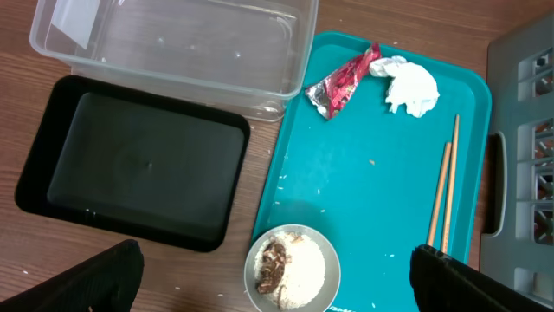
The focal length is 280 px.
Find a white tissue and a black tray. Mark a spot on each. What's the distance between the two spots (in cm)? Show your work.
White tissue: at (412, 91), depth: about 40.2 cm
Black tray: at (132, 170), depth: about 39.4 cm
Gap across the image: about 41.4 cm
Depth gap = 40.2 - 39.4 = 0.8 cm
Total distance = sqrt(gap across the image^2 + depth gap^2) = sqrt(41.4^2 + 0.8^2) = 41.4 cm
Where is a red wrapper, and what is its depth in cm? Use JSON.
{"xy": [330, 94], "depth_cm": 40.2}
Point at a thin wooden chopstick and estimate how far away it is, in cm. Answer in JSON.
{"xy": [448, 144], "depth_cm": 42.9}
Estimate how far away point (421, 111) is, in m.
0.420
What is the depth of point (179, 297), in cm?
37.6
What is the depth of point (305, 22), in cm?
35.4
